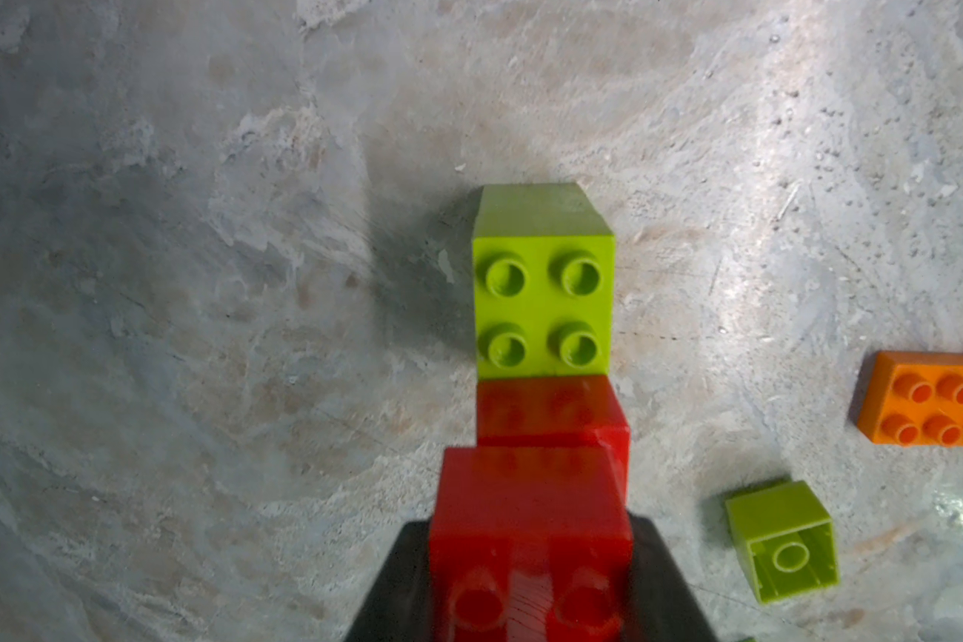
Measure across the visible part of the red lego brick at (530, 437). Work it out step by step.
Real size ≈ 3.2 cm
Opposite edges: (477, 437), (630, 437)
Size in the image = 630 - 477 = 153 px
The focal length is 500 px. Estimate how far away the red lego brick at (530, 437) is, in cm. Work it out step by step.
Depth = focal length × real size / size in the image = 500 × 3.2 / 153 = 10.5 cm
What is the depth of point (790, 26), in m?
0.150
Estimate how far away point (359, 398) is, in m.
0.187
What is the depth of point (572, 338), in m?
0.115
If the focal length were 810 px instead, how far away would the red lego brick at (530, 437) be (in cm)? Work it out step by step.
Depth = focal length × real size / size in the image = 810 × 3.2 / 153 = 16.9 cm
